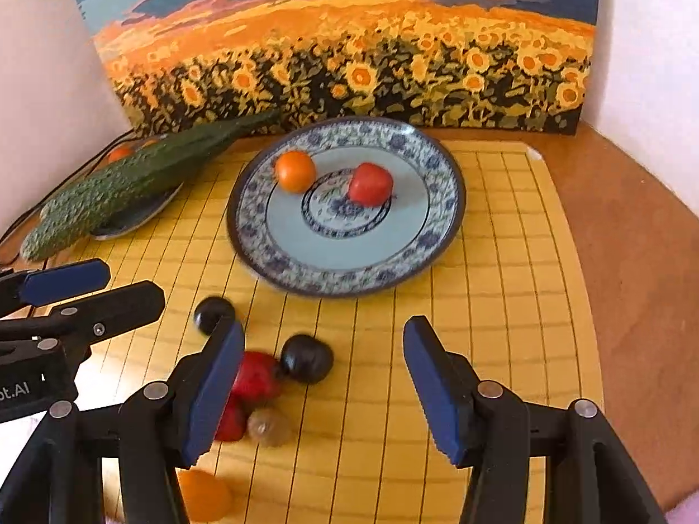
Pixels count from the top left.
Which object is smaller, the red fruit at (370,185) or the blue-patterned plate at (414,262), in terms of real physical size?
The red fruit
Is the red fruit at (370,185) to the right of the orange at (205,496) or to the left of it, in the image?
Right
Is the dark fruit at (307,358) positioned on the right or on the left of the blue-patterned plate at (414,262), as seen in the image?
Left
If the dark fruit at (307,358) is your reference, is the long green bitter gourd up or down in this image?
Up
